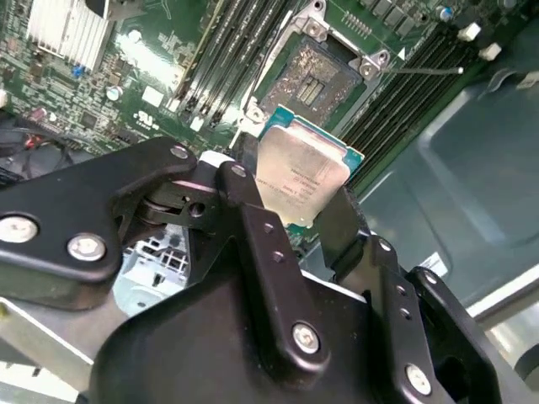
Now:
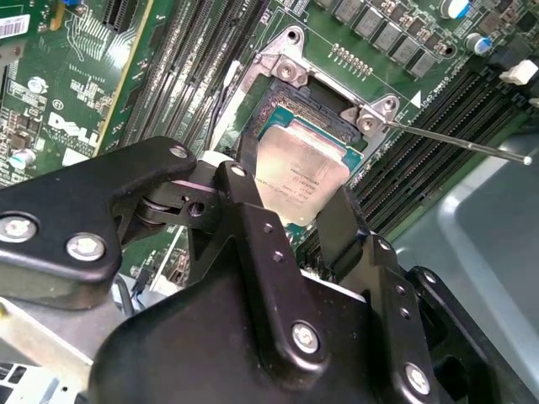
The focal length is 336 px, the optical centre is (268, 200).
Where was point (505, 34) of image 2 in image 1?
[461, 7]
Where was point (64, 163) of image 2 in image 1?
[142, 99]
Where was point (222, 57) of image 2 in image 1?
[269, 19]
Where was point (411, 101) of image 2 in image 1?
[398, 55]
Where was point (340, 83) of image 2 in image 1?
[349, 40]
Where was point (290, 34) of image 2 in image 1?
[316, 4]
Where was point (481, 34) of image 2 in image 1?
[445, 6]
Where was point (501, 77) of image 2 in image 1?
[458, 35]
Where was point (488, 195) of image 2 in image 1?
[452, 125]
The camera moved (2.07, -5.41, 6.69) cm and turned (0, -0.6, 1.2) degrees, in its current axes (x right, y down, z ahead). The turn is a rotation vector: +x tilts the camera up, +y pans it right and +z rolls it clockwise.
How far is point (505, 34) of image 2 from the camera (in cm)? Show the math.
In image 1: (461, 7)
Lens distortion: small
Without the rotation = (461, 7) rotated by (0, 0.6, -1.2) degrees = (462, 2)
Disparity in x = 462 - 505 = -43 px
Pixels from centre = 462 - 268 = 194 px
Depth = (focal length × move right - pixels from centre × move ahead) / disparity = (336 × 2.07 - 194 × 6.69) / (-43) = (695.52 - 1297.86) / (-43) = -602.34 / (-43) = 14.0 cm
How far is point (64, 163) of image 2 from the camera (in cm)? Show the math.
In image 1: (142, 99)
Lens distortion: small
Without the rotation = (142, 99) rotated by (0, 0.6, -1.2) degrees = (144, 102)
Disparity in x = 144 - 64 = 80 px
Pixels from centre = 144 - 268 = -124 px
Depth = (focal length × move right - pixels from centre × move ahead) / disparity = (336 × 2.07 - (-124) × 6.69) / 80 = (695.52 - (-829.56)) / 80 = 1525.08 / 80 = 19.1 cm
